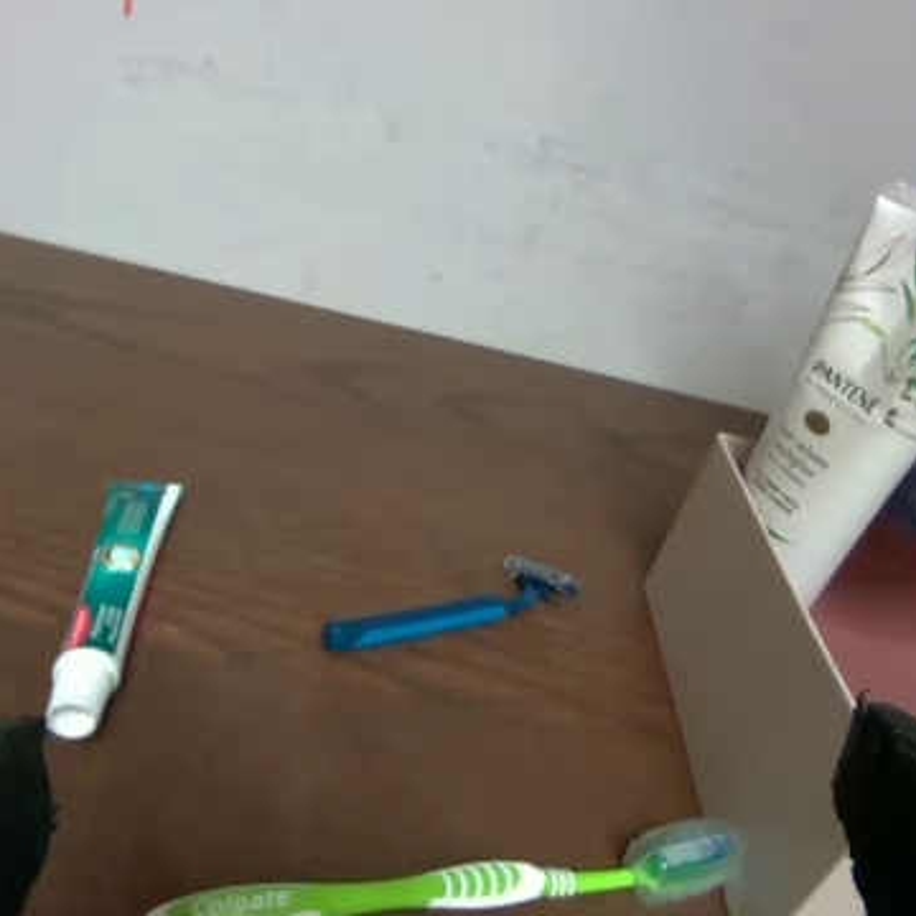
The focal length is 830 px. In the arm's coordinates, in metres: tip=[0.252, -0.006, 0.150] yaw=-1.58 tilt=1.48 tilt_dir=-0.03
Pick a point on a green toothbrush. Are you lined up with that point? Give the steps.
Green toothbrush: pixel (685, 853)
Spot straight below the gripper: below the picture
Error right in the picture ≈ 0.128 m
Error up in the picture ≈ 0.099 m
Picture right, in the arm's axes = (cos(yaw), sin(yaw)) = (cos(-1.58), sin(-1.58)) = (-0.009, -1.000)
Picture up, in the arm's axes = (-sin(yaw), cos(yaw)) = (1.000, -0.009)
Move = error right × picture right + error up × picture up = 0.128 × (-0.009, -1.000) + 0.099 × (1.000, -0.009) = (0.098, -0.129) m
New position = tip + move = (0.252, -0.006) + (0.098, -0.129) = (0.350, -0.135) m
Length of the move = √(0.098² + (-0.129)²) = 0.162 m
Lined up (within 0.02 m)? 0.162 ≥ 0.02, so no
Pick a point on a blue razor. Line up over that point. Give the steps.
Blue razor: pixel (543, 583)
Spot straight below the gripper: below the picture
Error right in the picture ≈ 0.099 m
Error up in the picture ≈ 0.241 m
Picture right, in the arm's axes = (cos(yaw), sin(yaw)) = (cos(-1.58), sin(-1.58)) = (-0.009, -1.000)
Picture up, in the arm's axes = (-sin(yaw), cos(yaw)) = (1.000, -0.009)
Move = error right × picture right + error up × picture up = 0.099 × (-0.009, -1.000) + 0.241 × (1.000, -0.009) = (0.240, -0.101) m
New position = tip + move = (0.252, -0.006) + (0.240, -0.101) = (0.492, -0.107) m
Length of the move = √(0.240² + (-0.101)²) = 0.260 m
Already lined up (within 0.02 m)? 0.260 ≥ 0.02, so no
